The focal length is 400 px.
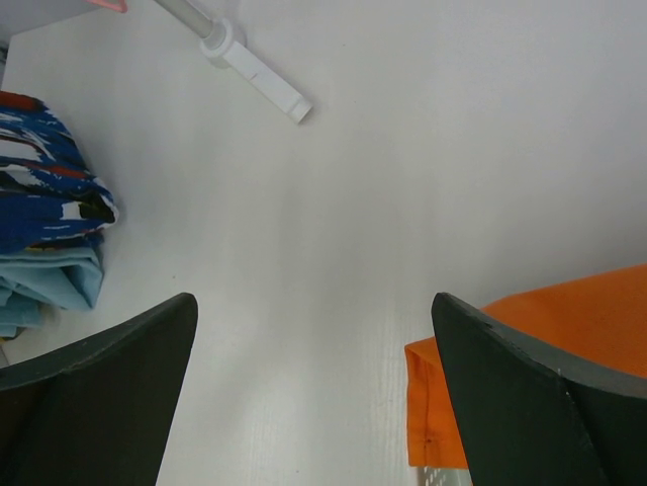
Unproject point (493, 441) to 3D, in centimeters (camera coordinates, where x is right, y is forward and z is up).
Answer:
(4.2, 9.7, -4.8)

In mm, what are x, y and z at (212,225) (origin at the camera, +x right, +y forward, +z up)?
(-140, 501, 27)

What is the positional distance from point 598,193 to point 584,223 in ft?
0.097

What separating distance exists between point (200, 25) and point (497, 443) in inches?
21.36

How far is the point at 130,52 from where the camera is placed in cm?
61.6

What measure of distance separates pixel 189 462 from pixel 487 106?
51.0 cm

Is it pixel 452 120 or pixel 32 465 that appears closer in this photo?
pixel 32 465

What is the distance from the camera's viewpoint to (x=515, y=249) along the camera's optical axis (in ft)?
1.216

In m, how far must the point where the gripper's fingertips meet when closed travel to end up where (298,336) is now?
0.295

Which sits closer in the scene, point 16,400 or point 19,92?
point 16,400

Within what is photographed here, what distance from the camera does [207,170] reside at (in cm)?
51.9

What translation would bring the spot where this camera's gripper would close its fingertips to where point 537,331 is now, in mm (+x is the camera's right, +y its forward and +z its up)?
(119, 63, -26)

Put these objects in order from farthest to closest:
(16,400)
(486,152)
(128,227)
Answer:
(128,227) → (486,152) → (16,400)

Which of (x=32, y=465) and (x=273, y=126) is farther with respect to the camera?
(x=273, y=126)

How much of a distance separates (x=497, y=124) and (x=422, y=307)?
19.9 cm

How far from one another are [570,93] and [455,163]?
4.85 inches

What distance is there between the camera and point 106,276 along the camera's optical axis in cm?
55.0

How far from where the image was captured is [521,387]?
8.5cm

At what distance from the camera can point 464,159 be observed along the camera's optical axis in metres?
0.402

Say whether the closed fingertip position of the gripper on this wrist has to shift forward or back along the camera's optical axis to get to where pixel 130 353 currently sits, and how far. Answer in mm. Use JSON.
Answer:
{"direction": "back", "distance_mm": 53}

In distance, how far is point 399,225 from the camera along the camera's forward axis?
41.4cm

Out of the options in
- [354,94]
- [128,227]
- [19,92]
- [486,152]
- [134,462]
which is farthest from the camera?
[19,92]

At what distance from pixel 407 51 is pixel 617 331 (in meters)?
0.370

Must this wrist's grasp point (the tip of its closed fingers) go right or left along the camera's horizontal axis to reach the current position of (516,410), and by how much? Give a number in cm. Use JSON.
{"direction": "right", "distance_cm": 4.6}

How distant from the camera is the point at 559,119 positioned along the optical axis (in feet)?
1.235

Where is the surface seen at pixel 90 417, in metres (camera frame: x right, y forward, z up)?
(-0.047, 0.080, -0.035)

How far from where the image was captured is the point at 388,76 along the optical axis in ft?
1.473
